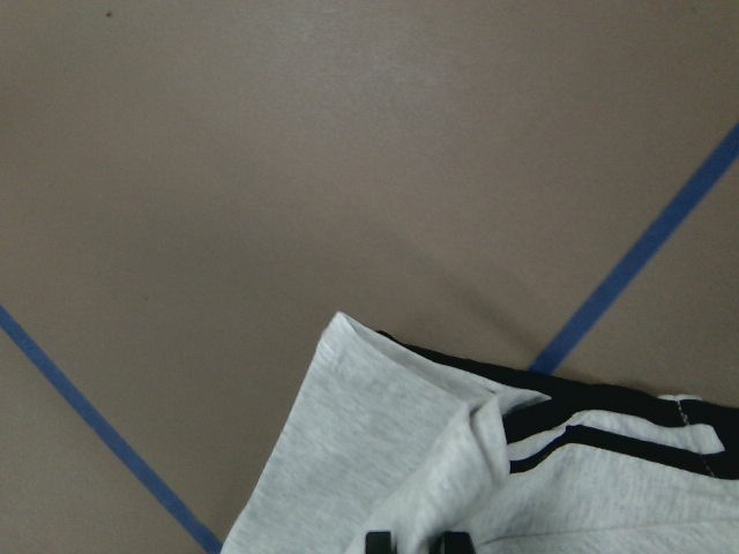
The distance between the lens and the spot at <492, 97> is 270 mm.
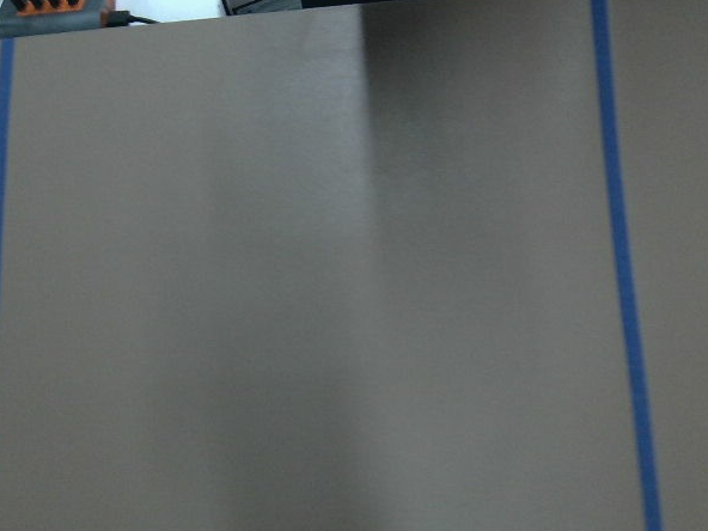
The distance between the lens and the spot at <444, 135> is 357 mm.
